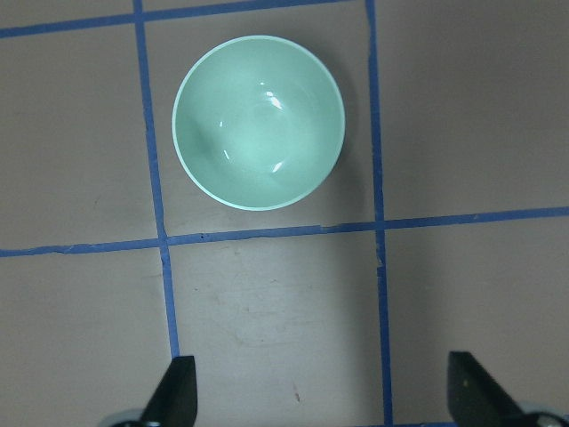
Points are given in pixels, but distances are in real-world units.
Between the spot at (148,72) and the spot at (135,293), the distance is 9.7 in.
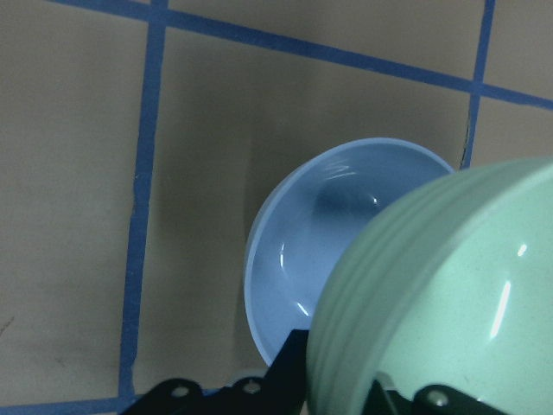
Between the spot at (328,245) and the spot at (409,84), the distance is 5.2 in.
